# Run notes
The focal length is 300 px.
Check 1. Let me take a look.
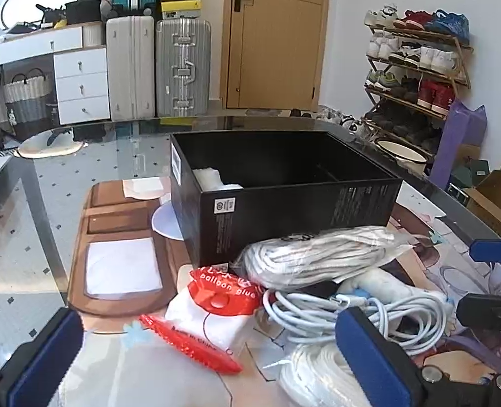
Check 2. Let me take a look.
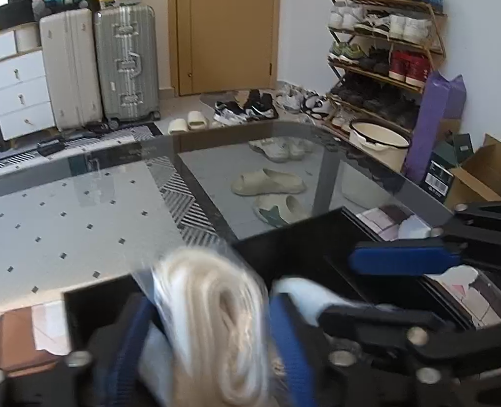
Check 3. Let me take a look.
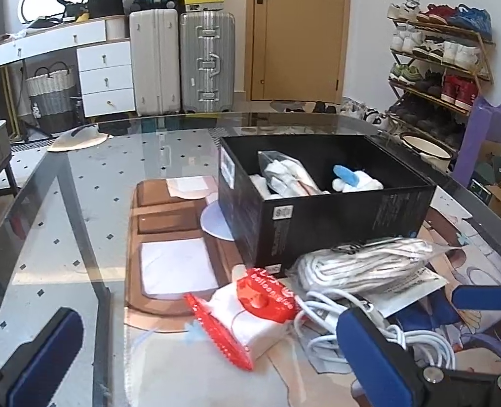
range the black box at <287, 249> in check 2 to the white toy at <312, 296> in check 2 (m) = 0.06
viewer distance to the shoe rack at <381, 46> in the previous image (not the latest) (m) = 1.44
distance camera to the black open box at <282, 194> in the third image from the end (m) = 0.20
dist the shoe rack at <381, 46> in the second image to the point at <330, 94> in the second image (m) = 0.46
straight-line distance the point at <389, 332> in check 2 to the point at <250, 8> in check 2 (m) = 2.57
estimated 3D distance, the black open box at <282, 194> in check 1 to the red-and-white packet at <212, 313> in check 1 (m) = 0.09
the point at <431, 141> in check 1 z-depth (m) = 1.44
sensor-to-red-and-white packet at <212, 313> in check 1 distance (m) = 0.16
